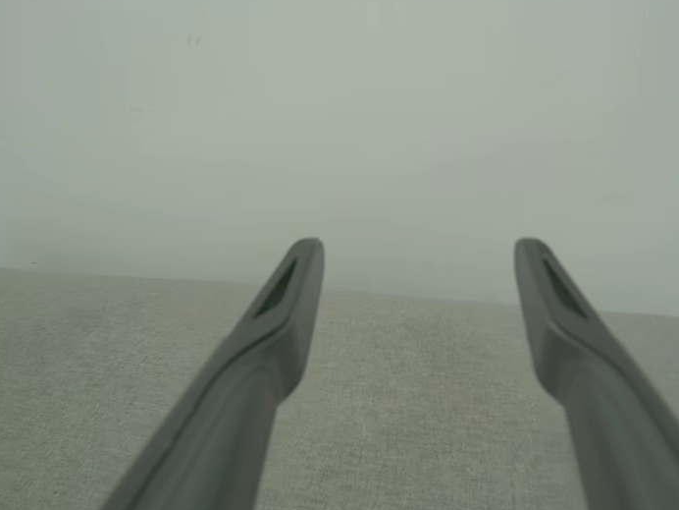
<question>The point at (274, 11) — depth? [millimetres]</question>
<answer>around 589 mm</answer>
<question>If I'm looking through this camera, how far away is the point at (275, 168)? [millimetres]</question>
<answer>around 671 mm</answer>
<question>Camera distance of the point at (356, 76)? [millimetres]</question>
<answer>around 592 mm</answer>
<question>Depth comparison between the point at (603, 363) and the point at (73, 150): which is farther?</question>
<answer>the point at (73, 150)</answer>
<question>Looking at this photo, is the point at (528, 507) farther from the camera than the point at (69, 481)?</question>
<answer>no</answer>
